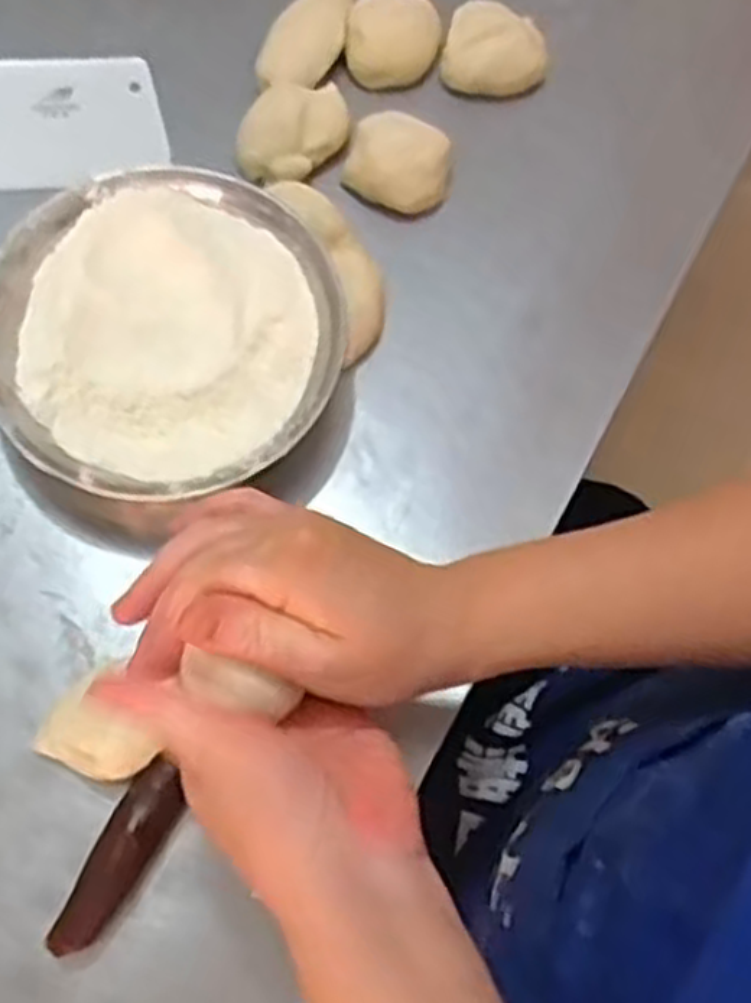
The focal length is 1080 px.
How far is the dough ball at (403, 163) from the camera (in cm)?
63.6
